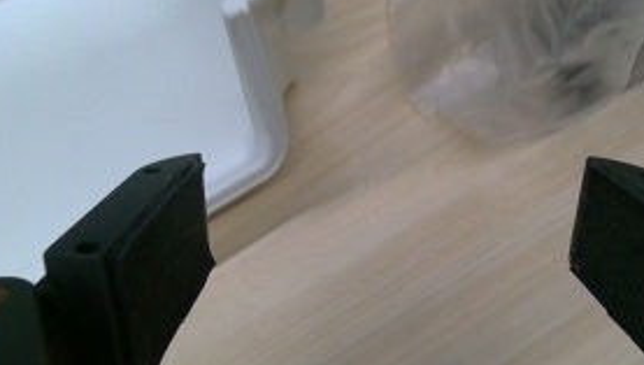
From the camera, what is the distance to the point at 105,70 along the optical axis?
0.24 metres

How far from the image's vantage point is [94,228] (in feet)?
0.25

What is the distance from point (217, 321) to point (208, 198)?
45mm

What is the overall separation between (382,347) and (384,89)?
10.7 centimetres

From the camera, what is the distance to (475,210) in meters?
0.19

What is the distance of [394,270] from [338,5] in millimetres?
131

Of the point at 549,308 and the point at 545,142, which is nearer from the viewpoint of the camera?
the point at 549,308

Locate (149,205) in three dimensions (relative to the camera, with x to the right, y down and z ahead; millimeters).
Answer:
(-28, 4, 84)

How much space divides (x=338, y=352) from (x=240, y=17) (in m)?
0.11

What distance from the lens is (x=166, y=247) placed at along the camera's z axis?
8.6 centimetres

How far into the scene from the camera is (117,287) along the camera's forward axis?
72 millimetres

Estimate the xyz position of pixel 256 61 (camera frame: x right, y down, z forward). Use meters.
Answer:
(-0.019, -0.036, 0.151)

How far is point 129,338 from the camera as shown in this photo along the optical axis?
0.246ft

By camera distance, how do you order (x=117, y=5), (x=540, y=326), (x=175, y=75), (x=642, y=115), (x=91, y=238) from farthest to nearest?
1. (x=117, y=5)
2. (x=175, y=75)
3. (x=642, y=115)
4. (x=540, y=326)
5. (x=91, y=238)

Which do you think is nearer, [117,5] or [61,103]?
[61,103]

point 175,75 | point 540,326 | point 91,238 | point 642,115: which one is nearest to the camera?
point 91,238

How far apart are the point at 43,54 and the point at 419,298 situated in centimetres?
20.9

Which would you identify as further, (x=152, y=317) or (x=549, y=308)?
(x=549, y=308)

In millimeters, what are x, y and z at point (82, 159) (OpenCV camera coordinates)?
(-101, -10, 221)

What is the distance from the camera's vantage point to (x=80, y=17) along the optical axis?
0.26 m

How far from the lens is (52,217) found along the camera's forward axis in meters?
0.21

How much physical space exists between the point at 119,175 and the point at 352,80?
0.11 meters

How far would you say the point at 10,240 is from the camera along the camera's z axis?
8.22 inches
